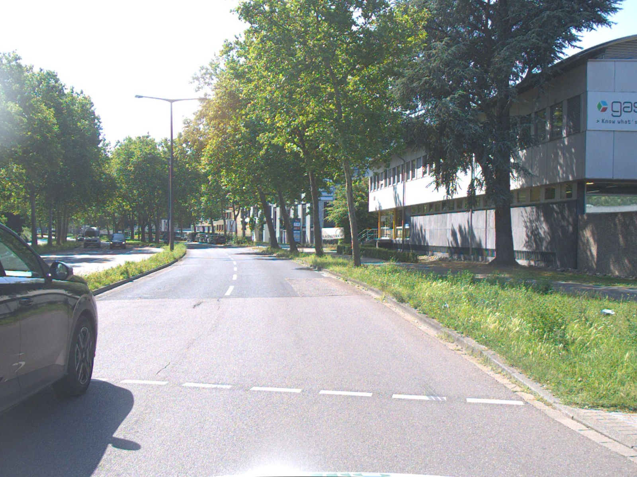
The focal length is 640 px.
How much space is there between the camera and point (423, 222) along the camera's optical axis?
165ft

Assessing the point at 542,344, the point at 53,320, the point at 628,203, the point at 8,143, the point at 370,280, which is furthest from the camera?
the point at 8,143

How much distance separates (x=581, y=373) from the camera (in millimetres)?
6456

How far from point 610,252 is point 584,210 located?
2946 millimetres

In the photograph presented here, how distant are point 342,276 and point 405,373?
1489 centimetres

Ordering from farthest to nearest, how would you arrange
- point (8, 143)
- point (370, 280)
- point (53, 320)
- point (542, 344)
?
point (8, 143), point (370, 280), point (542, 344), point (53, 320)

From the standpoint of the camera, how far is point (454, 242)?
43.5 m

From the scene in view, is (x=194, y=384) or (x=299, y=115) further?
(x=299, y=115)

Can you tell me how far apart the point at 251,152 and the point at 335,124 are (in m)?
28.9

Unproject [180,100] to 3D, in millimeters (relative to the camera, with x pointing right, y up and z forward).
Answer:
(-10254, 9821, 47704)

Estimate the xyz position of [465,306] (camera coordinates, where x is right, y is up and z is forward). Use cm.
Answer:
(243, -108, 1068)

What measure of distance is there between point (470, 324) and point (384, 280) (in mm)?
7702

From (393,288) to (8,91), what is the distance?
134 ft

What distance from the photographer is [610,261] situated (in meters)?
26.0

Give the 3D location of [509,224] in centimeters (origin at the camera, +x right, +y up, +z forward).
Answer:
(863, 59, 2928)

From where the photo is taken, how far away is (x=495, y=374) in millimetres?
6926

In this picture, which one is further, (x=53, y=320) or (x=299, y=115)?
(x=299, y=115)

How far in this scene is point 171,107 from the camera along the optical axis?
47.4 m

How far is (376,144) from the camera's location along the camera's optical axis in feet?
79.1

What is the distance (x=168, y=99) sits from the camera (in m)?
47.4

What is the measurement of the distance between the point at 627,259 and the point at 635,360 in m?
20.1

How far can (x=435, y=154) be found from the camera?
2886 centimetres

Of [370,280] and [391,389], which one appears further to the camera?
[370,280]
